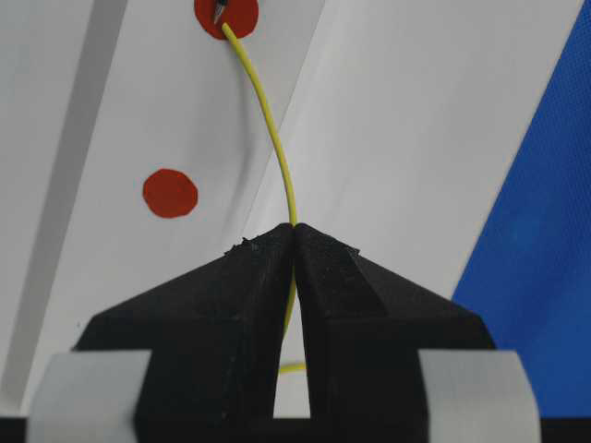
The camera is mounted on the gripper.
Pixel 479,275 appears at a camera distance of 23.9 cm.
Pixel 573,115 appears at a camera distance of 22.3 cm.
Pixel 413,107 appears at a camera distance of 21.0 cm.
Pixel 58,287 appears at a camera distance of 19.4 cm.
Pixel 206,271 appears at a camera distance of 10.2 cm.
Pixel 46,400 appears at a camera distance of 6.3 cm.
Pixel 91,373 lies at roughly 6.6 cm from the camera.
